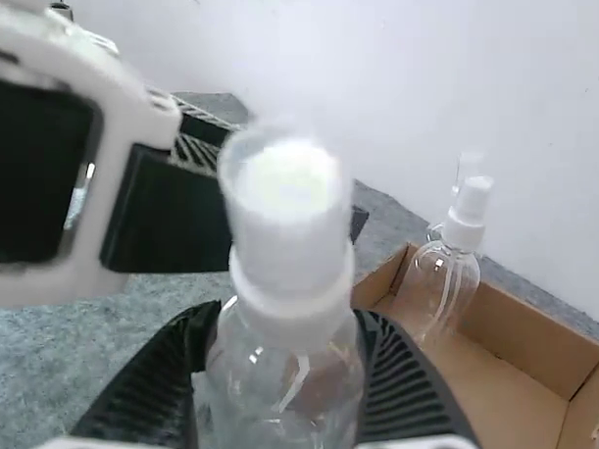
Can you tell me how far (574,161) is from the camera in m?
0.41

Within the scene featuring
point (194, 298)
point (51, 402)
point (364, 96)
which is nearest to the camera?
point (51, 402)

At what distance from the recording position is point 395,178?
554mm

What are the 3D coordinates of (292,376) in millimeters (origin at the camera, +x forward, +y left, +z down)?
(111, 2, 38)

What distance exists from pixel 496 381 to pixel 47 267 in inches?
12.76

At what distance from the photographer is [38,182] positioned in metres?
0.08

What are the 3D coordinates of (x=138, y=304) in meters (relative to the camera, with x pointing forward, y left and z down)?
(0.313, 0.113, 0.056)

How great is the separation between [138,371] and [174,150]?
0.05 metres

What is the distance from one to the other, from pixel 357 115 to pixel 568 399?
1.278 ft

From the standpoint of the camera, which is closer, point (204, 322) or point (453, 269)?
point (204, 322)

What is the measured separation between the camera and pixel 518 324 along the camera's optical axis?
0.33 meters

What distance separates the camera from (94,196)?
81 millimetres

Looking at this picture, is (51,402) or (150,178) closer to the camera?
(150,178)

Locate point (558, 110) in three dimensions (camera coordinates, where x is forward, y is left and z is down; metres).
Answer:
(0.411, -0.241, -0.106)

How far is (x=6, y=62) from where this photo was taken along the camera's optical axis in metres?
0.07

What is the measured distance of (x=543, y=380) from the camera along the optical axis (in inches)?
12.91

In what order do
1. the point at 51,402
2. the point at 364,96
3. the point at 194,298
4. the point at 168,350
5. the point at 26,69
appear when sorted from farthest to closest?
the point at 364,96
the point at 194,298
the point at 51,402
the point at 168,350
the point at 26,69

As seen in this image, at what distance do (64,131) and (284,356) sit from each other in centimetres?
6.8

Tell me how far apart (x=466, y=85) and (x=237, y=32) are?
392 millimetres

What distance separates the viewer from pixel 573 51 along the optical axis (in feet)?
1.29

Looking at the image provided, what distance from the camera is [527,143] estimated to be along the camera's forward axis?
436 millimetres
